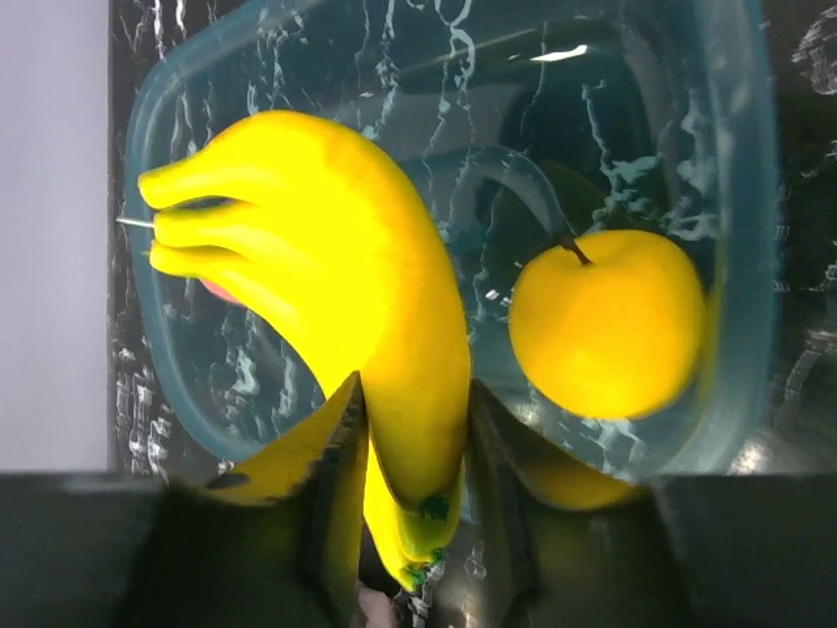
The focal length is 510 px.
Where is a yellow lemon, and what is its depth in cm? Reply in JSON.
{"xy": [604, 321], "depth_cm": 18.3}
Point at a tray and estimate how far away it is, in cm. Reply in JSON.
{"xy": [746, 262], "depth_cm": 20.7}
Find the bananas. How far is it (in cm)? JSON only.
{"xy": [341, 301], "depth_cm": 13.9}
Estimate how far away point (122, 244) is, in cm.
52.1
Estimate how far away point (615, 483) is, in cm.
7.7
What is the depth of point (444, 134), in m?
0.295
